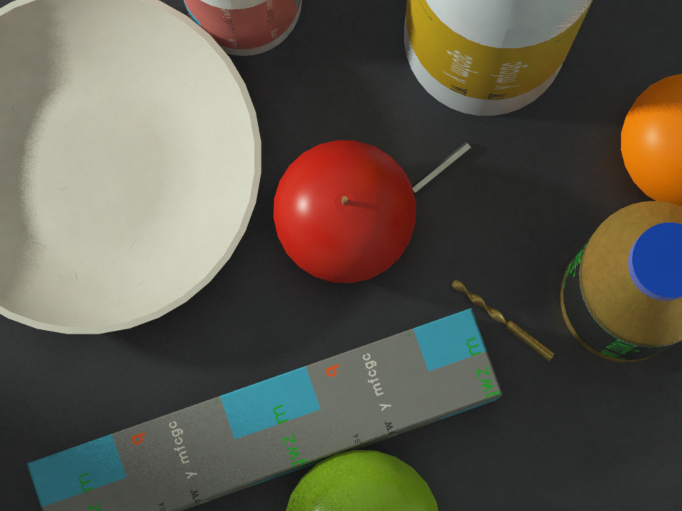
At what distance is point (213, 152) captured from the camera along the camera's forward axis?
1.049 m

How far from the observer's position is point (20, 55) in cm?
105.1

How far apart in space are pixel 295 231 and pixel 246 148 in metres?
0.051

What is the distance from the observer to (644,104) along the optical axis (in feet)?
3.342

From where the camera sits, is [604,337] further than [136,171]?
No

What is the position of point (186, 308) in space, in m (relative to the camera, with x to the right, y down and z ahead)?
(-0.071, 0.024, 1.052)

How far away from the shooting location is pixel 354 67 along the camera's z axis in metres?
1.065

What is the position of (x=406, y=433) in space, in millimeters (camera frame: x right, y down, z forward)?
(30, 81, 1045)

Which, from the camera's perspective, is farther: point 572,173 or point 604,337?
point 572,173

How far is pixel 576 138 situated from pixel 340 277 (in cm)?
13.4

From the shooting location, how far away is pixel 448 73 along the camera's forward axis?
99.4 centimetres

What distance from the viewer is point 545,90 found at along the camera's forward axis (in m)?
1.064

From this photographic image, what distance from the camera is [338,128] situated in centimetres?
106.2

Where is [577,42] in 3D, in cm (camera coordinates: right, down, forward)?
(11.0, -9.9, 106.7)

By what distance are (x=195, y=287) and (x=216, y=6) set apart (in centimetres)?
12.9

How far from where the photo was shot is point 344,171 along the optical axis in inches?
39.45

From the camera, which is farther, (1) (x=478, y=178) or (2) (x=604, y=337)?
(1) (x=478, y=178)

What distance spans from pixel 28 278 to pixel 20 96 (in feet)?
0.282

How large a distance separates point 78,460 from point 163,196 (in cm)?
13.2

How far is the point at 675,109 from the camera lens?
3.306 ft

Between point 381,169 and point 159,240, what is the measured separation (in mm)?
114
